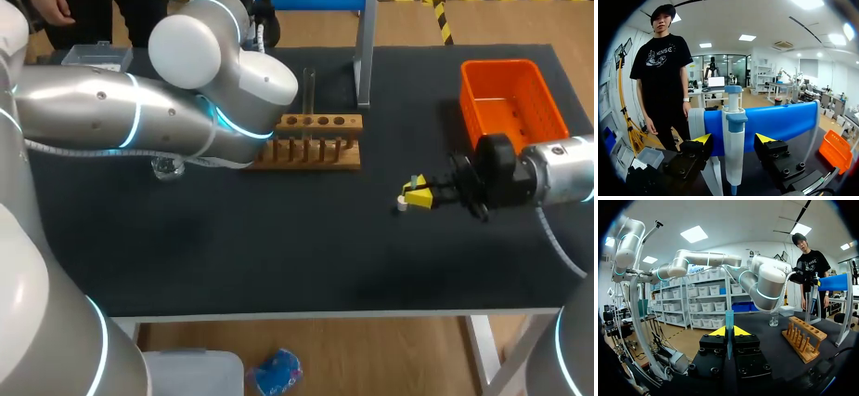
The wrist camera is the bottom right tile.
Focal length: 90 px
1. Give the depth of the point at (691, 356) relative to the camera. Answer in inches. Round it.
41in
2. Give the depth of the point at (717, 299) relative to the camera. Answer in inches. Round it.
100in
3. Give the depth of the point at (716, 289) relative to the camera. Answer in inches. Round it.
83in
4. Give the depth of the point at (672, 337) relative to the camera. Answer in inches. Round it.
63in
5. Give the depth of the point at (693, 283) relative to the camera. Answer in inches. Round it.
93in
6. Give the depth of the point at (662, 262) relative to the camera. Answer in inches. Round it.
113in
